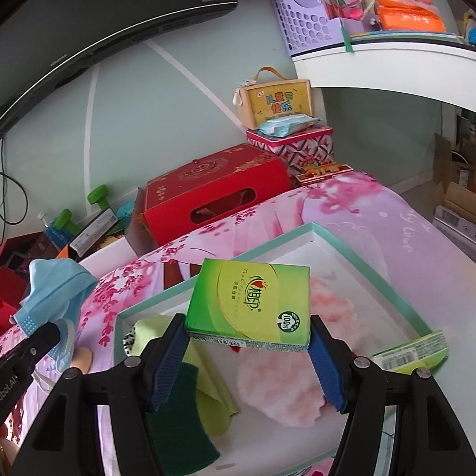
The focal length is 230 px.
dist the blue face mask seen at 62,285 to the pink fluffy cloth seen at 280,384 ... 176 millimetres
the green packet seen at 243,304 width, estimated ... 62 millimetres
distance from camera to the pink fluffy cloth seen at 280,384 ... 142 millimetres
